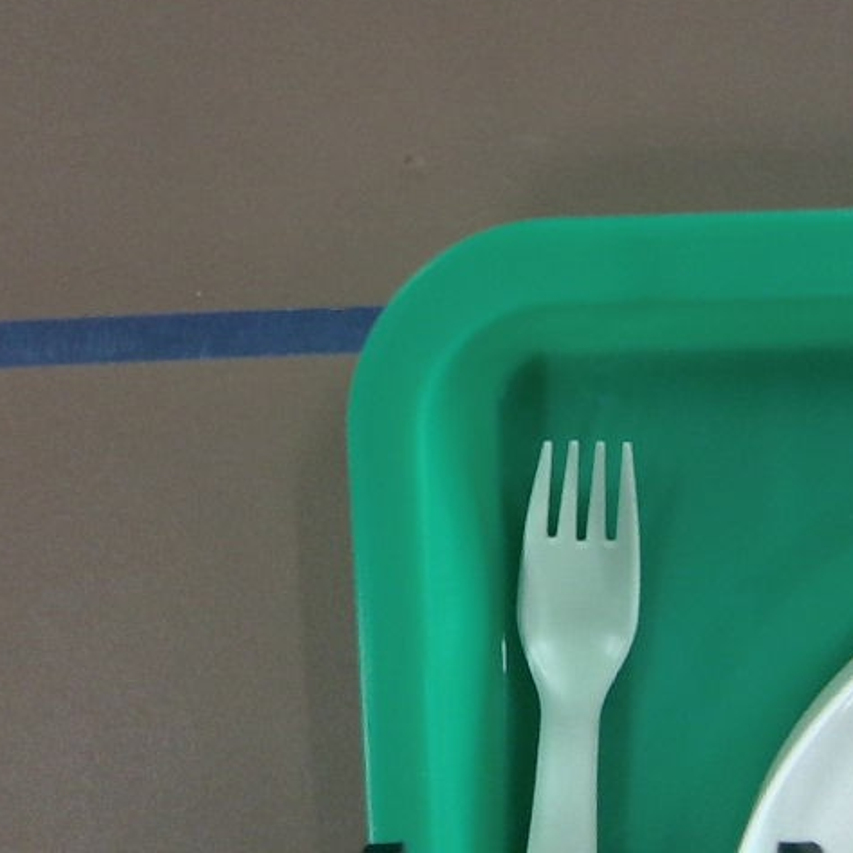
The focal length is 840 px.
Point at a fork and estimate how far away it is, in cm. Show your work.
Pixel: (574, 637)
Endpoints: (522, 646), (630, 646)
Size in the image = 630 − 522 = 108 px
True size ≈ 2.4 cm
Depth = focal length × true size / size in the image = 840 × 2.4 / 108 = 18.7 cm
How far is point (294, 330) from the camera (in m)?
0.20
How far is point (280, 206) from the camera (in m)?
0.19
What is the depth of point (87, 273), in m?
0.20
